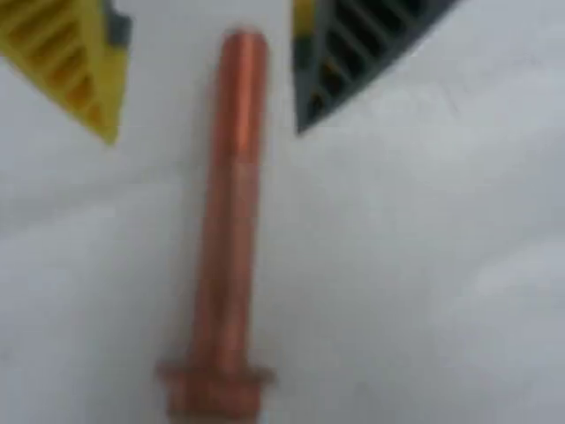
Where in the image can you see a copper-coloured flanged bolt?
[228, 248]

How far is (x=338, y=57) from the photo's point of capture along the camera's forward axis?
80 millimetres
